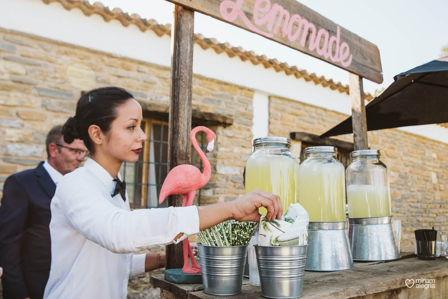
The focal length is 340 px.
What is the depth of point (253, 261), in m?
1.410
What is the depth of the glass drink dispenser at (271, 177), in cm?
160.1
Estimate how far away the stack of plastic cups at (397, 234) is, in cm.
229.5
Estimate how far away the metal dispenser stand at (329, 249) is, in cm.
163.7
